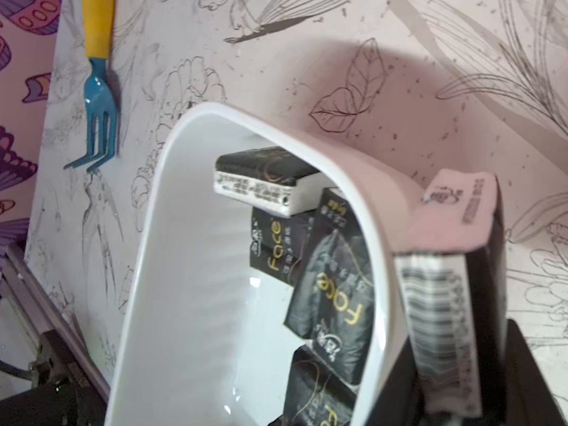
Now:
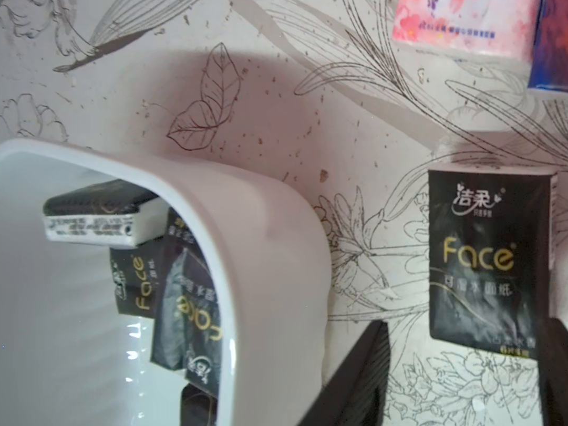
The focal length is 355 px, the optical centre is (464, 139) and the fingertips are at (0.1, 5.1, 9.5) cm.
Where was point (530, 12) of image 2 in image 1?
out of view
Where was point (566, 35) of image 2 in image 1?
out of view
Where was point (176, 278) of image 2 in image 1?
[322, 255]
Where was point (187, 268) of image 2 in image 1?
[334, 249]
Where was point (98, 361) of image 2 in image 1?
[224, 303]
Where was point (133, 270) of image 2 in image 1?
[270, 232]
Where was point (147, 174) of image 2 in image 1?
[321, 156]
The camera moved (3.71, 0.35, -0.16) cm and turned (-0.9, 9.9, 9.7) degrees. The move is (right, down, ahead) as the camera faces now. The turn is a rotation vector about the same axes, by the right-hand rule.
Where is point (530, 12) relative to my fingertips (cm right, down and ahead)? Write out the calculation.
Match in image 1: out of view, so can't triangulate
Estimated depth: about 11.8 cm
Right of the camera: about 2.2 cm
Down from the camera: about -3.9 cm
Offset = (right, down, depth) - fingertips = (2.2, -3.9, 11.8) - (0.1, 5.1, 9.5) = (2.1, -9.0, 2.3) cm
Is that point where the fingertips would close? no
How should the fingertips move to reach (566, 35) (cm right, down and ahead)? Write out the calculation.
Match in image 1: out of view, so can't triangulate
Estimated depth: about 11.3 cm
Right of the camera: about 3.3 cm
Down from the camera: about -3.1 cm
Offset = (right, down, depth) - fingertips = (3.3, -3.1, 11.3) - (0.1, 5.1, 9.5) = (3.2, -8.2, 1.8) cm
Is that point where the fingertips would close? no
